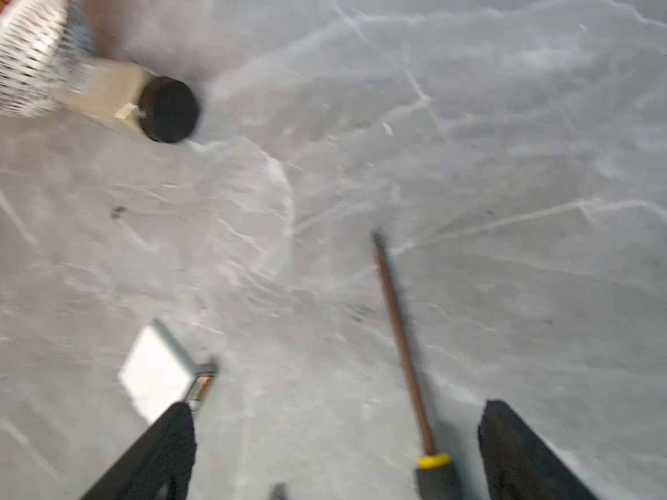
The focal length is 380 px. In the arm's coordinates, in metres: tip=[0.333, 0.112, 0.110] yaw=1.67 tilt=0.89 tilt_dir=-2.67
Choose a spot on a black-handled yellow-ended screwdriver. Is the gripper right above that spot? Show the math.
Black-handled yellow-ended screwdriver: at (438, 492)
Where the gripper would land: (418, 386)
Error right in the image ≈ 0.007 m
Error up in the image ≈ -0.036 m
Image right, in the arm's axes = (cos(yaw), sin(yaw)) = (cos(1.67), sin(1.67)) = (-0.099, 0.995)
Image up, in the arm's axes = (-sin(yaw), cos(yaw)) = (-0.995, -0.099)
Move = error right * image right + error up * image up = 0.007 * (-0.099, 0.995) + (-0.036) * (-0.995, -0.099) = (0.035, 0.011) m
New position = tip + move = (0.333, 0.112) + (0.035, 0.011) = (0.368, 0.123) m
Distance to move = sqrt(0.035^2 + 0.011^2) = 0.037 m
Lined up (within 0.02 m)? 0.037 >= 0.02, so no
